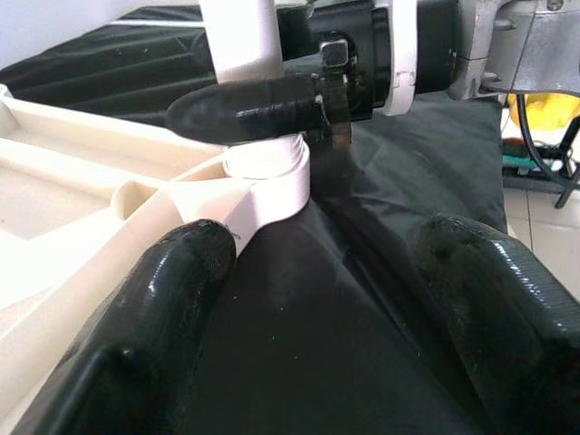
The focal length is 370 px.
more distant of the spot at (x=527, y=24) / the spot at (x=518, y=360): The spot at (x=527, y=24).
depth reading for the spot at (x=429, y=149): 0.309 m.
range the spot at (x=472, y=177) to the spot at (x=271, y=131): 0.185 m.
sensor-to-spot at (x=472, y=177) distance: 0.281 m.
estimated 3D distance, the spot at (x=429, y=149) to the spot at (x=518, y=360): 0.271 m.
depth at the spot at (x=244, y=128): 0.167 m.
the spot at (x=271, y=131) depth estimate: 0.171 m.
